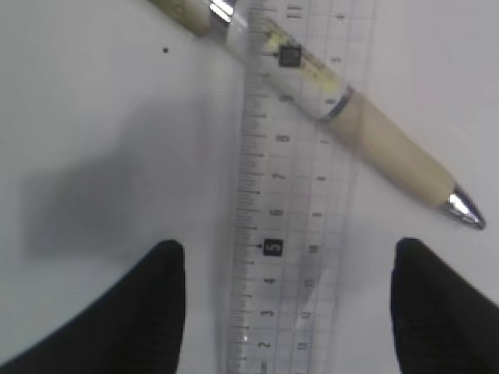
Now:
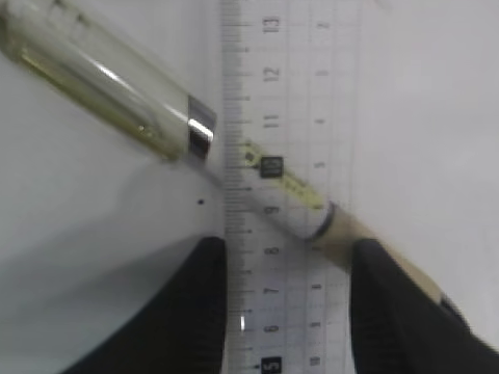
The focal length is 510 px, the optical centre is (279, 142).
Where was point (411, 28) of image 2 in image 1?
out of view
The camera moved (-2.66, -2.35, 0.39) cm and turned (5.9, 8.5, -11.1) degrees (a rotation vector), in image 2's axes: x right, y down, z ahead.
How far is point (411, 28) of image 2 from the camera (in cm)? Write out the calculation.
Same point in image 1: out of view, so can't triangulate
Depth by eye ≈ 12.3 cm
